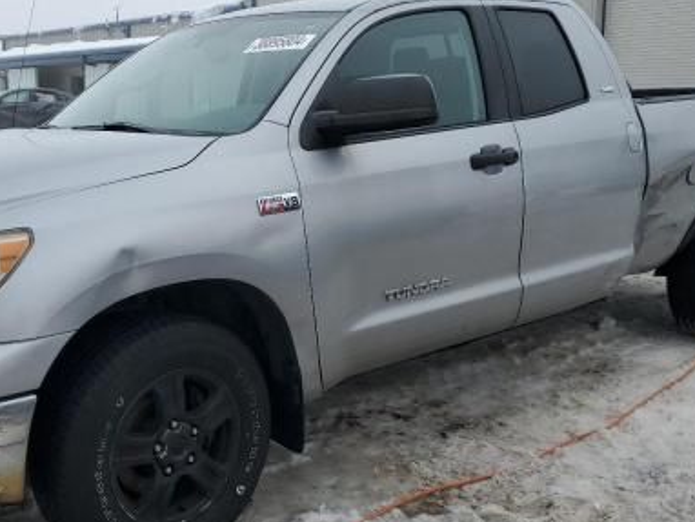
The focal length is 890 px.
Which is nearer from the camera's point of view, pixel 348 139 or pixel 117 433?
pixel 117 433

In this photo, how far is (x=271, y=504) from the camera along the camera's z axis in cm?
318

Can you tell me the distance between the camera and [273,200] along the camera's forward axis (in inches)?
112

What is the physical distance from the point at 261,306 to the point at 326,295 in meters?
0.25

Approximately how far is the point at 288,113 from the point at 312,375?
35.4 inches

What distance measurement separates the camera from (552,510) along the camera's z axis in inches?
125

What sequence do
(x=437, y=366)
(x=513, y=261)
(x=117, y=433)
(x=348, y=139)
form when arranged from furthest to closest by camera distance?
(x=437, y=366)
(x=513, y=261)
(x=348, y=139)
(x=117, y=433)

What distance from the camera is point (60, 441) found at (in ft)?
7.92

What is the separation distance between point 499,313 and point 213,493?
1498mm

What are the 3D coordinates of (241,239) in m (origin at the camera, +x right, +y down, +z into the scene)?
(-0.33, -0.07, 2.75)

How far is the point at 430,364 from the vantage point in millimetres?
4683

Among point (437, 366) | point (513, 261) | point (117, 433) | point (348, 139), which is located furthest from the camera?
point (437, 366)

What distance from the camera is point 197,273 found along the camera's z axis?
2646 millimetres

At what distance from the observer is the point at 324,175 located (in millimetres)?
3015

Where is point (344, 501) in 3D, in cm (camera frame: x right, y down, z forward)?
(-1, 86, 321)

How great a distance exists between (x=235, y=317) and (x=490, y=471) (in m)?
1.20

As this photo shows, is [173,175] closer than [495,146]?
Yes

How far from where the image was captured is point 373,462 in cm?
353

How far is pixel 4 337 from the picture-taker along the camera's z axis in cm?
230

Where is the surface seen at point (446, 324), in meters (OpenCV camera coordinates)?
(0.38, 0.25, 3.52)

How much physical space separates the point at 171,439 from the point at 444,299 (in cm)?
127

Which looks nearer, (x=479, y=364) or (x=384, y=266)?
(x=384, y=266)

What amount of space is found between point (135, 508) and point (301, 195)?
111cm
